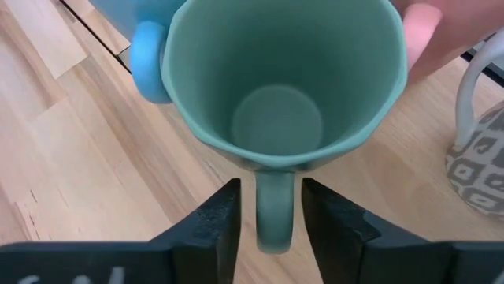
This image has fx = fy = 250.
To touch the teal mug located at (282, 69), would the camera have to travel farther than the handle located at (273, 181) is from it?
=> yes
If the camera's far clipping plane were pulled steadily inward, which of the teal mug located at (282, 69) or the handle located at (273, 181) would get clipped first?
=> the teal mug
